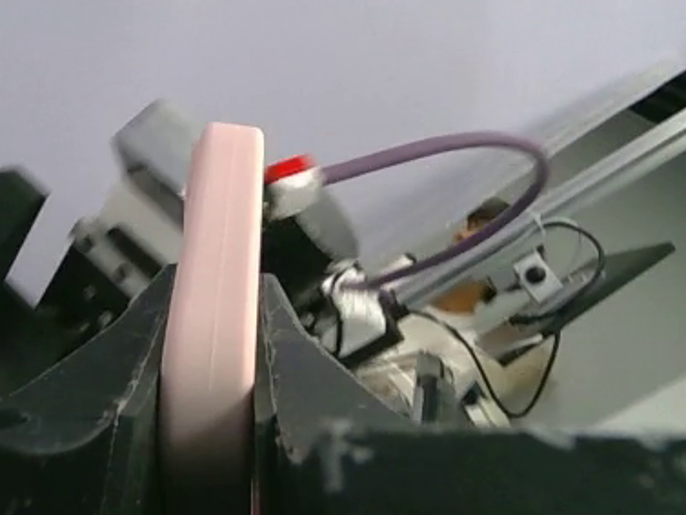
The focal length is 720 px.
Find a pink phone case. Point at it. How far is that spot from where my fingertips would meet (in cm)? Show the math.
Where the fingertips would meet: at (221, 285), depth ~ 14.9 cm
Pink phone case: at (210, 335), depth ~ 9.7 cm
Ahead = object depth - fingertip depth = 9.7 - 14.9 = -5.2 cm
Right of the fingertips ~ 0.0 cm
Down from the fingertips ~ 0.1 cm
Straight-line distance = sqrt(ahead**2 + right**2 + down**2) = sqrt((-5.2)**2 + 0.0**2 + 0.1**2) = 5.2 cm
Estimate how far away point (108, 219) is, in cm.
29.8
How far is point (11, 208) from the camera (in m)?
0.28
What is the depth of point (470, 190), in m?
0.94
